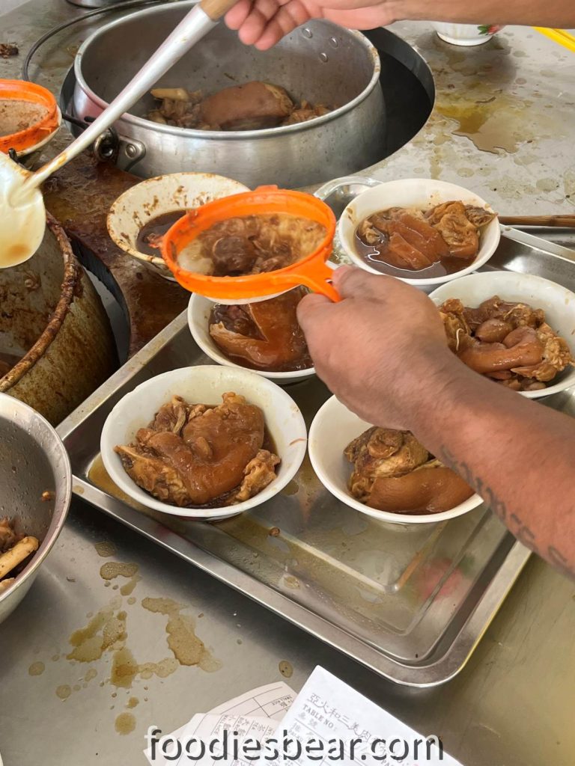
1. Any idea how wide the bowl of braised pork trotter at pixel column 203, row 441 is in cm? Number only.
14.0
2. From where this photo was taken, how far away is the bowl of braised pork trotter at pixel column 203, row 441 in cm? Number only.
70.4
